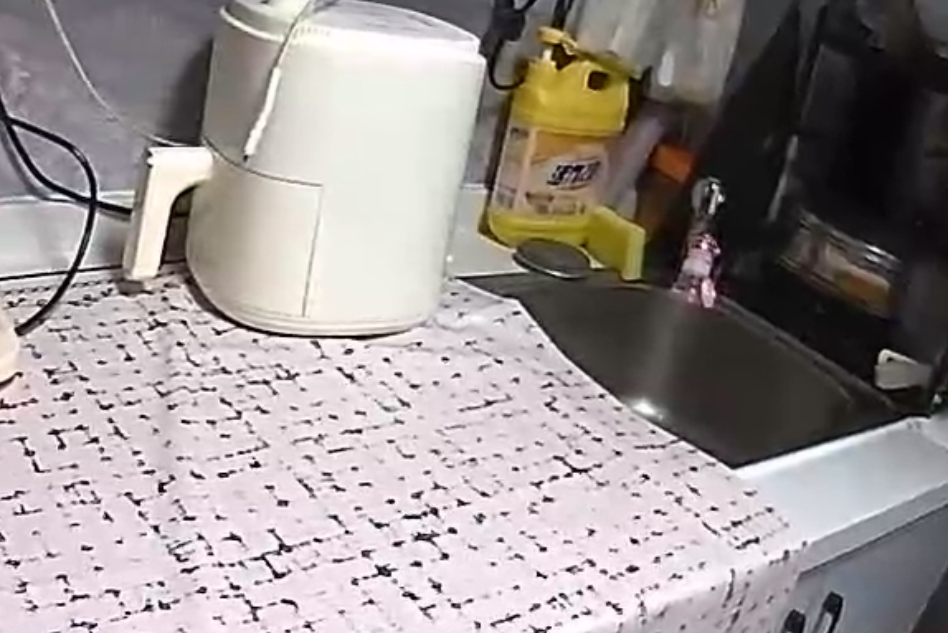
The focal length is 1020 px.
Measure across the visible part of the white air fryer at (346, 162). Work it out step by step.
True size: about 21.8 cm
Endpoints: (199, 128), (461, 189)
Size in pixels = sqrt((461 - 199)^2 + (189 - 128)^2) = 269 px
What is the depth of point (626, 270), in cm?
108.5
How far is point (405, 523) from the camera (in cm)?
63.1
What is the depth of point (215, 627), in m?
0.519
